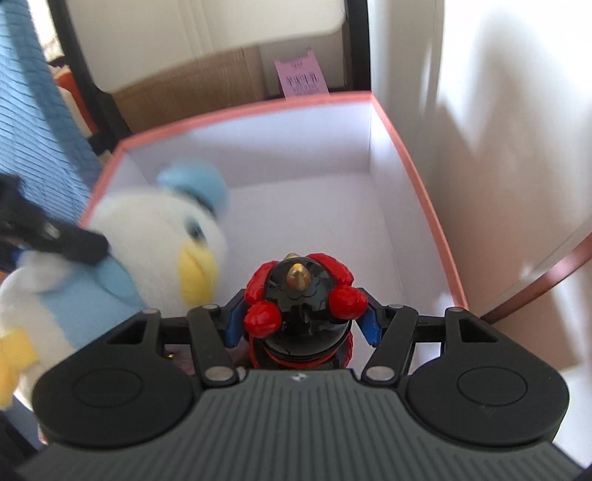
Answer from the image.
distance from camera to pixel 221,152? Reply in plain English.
Pixel 221,152 is at a depth of 29.6 centimetres.
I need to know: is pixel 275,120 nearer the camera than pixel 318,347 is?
no
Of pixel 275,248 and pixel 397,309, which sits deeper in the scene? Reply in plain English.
Between pixel 275,248 and pixel 397,309, the greater distance from the camera belongs to pixel 275,248.
